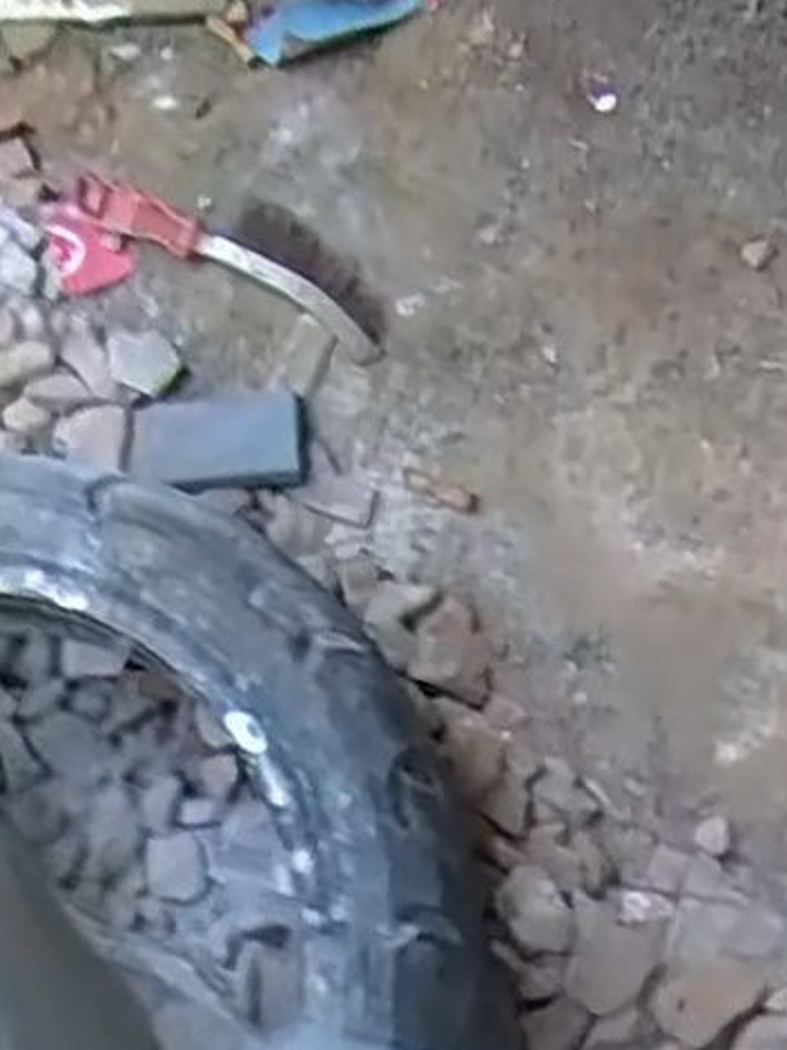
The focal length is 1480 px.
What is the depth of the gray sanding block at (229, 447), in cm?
83.1
